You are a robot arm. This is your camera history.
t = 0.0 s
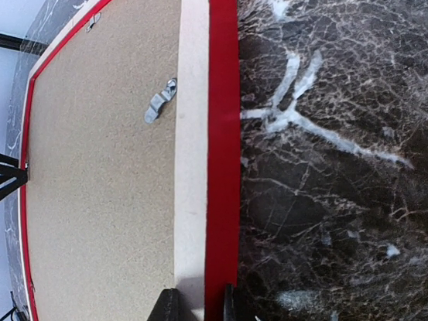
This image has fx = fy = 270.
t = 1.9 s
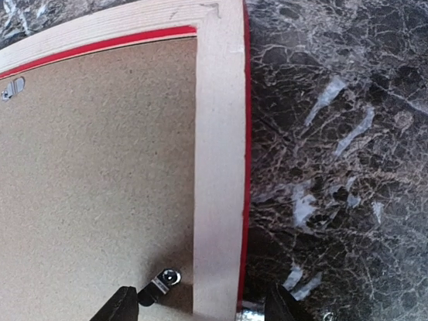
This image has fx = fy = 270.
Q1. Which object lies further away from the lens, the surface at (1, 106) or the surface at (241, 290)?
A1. the surface at (1, 106)

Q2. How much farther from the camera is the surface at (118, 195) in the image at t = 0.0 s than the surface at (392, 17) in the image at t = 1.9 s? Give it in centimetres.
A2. 5.7 centimetres

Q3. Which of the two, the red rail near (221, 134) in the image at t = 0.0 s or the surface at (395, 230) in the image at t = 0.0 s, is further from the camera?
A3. the red rail near (221, 134) in the image at t = 0.0 s

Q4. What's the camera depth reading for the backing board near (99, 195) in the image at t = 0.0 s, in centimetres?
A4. 15.4 centimetres

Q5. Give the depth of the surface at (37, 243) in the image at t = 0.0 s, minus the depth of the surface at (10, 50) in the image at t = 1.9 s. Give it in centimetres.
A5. 13.2 centimetres

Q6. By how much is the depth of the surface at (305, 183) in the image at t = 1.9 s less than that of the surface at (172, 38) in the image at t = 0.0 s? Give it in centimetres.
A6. 2.6 centimetres

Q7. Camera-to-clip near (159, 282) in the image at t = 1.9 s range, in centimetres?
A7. 9.8 centimetres

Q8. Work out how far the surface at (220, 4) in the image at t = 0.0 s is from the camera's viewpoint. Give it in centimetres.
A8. 10.0 centimetres

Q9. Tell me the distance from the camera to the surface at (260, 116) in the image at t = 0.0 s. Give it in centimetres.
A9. 9.9 centimetres

